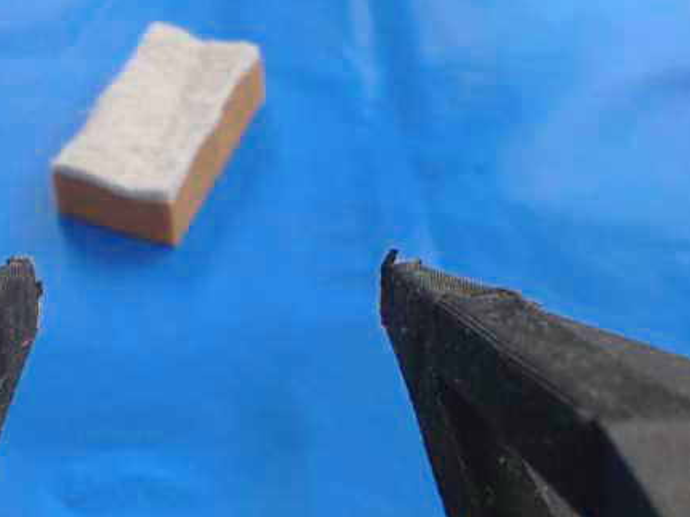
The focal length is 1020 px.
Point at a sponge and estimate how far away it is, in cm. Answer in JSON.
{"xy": [156, 143], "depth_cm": 43.0}
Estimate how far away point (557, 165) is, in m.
0.451
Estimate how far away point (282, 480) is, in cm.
35.0
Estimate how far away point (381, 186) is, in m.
0.446
